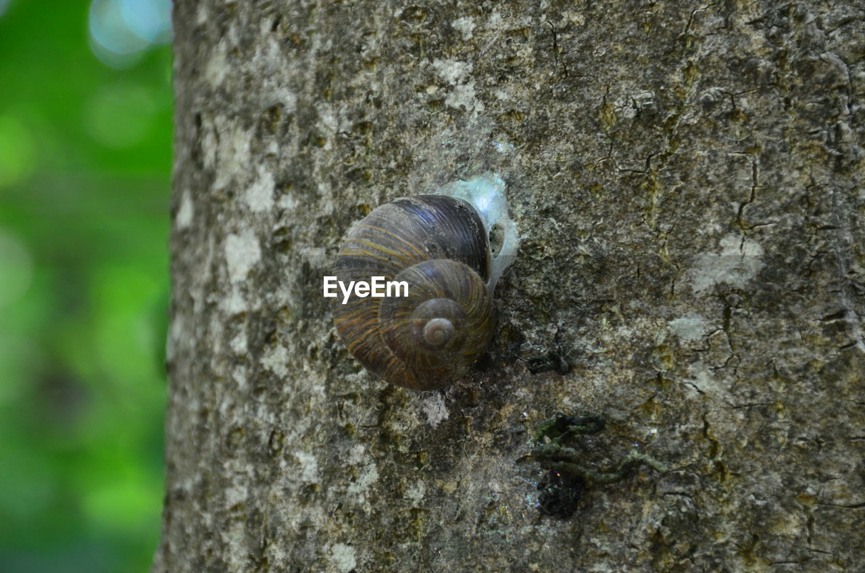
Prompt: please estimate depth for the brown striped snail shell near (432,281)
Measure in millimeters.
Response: 174 mm.

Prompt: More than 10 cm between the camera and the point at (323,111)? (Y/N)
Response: Y.

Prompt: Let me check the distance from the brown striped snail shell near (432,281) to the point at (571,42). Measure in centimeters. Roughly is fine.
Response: 6 cm.

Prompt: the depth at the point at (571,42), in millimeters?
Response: 184 mm.

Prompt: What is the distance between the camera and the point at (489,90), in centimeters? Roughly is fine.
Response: 19 cm.

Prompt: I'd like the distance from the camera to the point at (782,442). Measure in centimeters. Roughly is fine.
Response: 16 cm.

